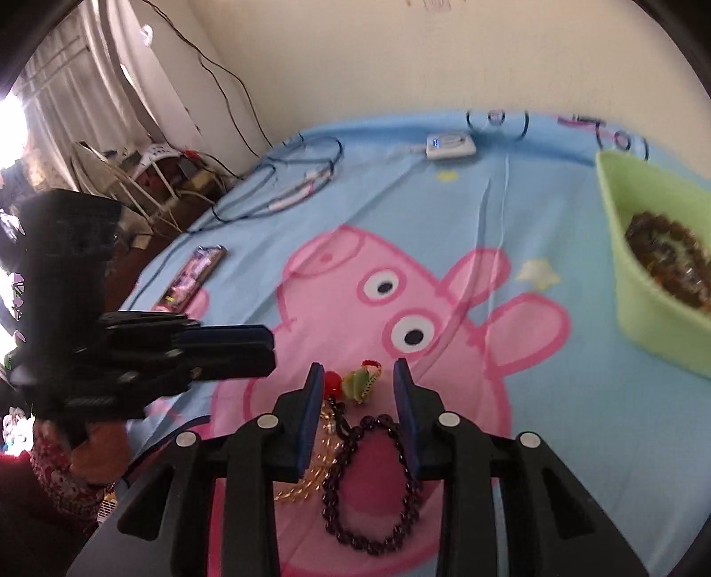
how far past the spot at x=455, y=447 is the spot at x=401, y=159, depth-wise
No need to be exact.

That's about 243mm.

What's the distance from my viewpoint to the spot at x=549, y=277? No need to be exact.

That's 138mm.

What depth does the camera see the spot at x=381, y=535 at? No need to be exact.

88mm.

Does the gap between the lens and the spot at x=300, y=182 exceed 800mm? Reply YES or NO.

NO

